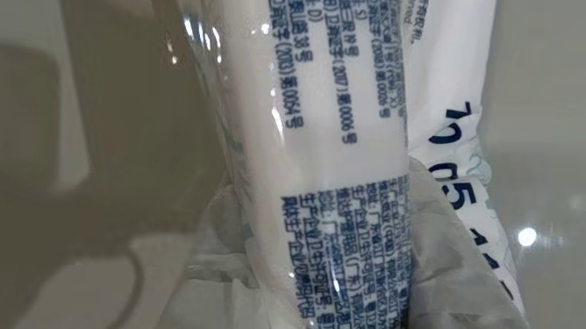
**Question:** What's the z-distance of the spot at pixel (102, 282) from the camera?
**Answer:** roughly 0.38 metres

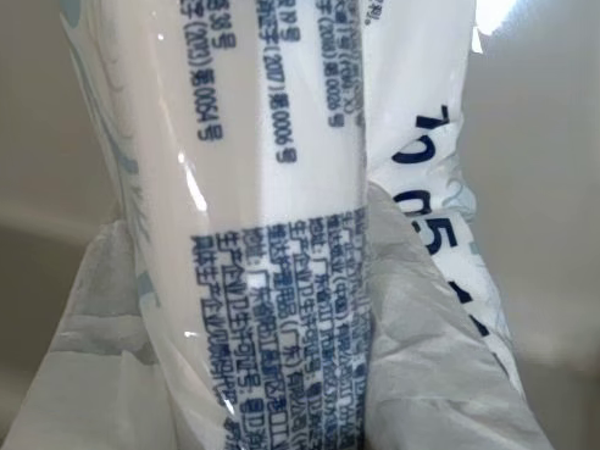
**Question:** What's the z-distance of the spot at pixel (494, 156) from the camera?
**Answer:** roughly 0.37 metres

